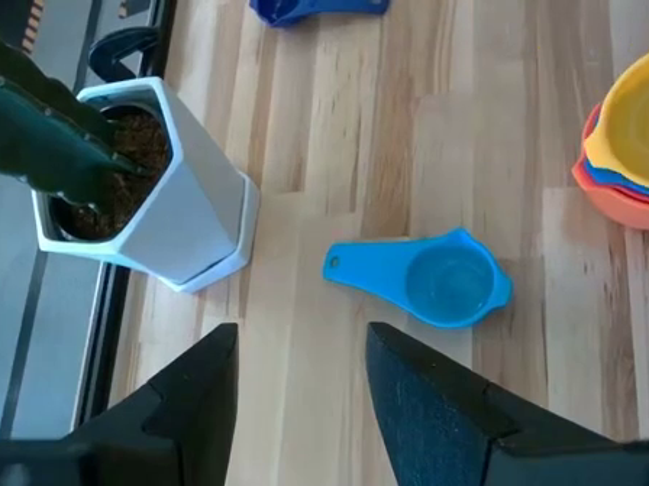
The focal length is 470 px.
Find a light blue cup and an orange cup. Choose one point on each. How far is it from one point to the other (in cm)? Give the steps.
Light blue cup: pixel (438, 275), depth ≈ 32.9 cm
Orange cup: pixel (636, 214), depth ≈ 26.2 cm
Offset across the image ≈ 9.5 cm
Depth offset = 32.9 − 26.2 = 6.7 cm
Straight-line distance = √(offset across the image² + depth offset²) = √(9.5² + 6.7²) = 11.6 cm
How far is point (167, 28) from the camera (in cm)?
53.7
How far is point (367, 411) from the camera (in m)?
0.337
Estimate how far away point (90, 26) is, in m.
2.149
